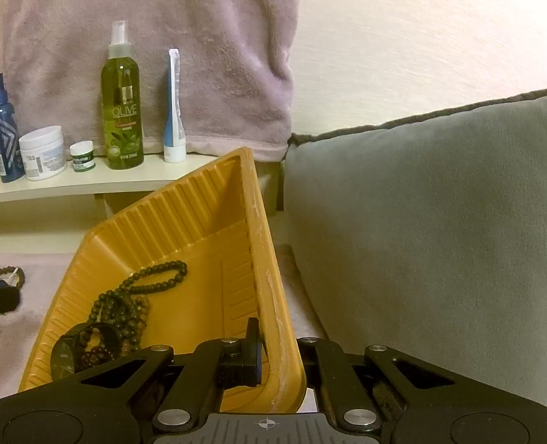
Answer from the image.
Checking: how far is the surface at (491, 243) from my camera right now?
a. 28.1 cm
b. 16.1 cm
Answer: b
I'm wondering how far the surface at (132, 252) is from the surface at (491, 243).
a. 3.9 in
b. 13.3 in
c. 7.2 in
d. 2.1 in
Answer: b
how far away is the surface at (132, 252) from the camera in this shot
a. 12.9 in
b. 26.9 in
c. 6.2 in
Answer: a
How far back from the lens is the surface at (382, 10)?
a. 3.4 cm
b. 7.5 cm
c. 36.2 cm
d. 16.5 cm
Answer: c
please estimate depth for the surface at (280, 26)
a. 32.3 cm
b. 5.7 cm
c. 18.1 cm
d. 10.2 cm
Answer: a
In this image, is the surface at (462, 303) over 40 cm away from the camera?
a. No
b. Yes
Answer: a
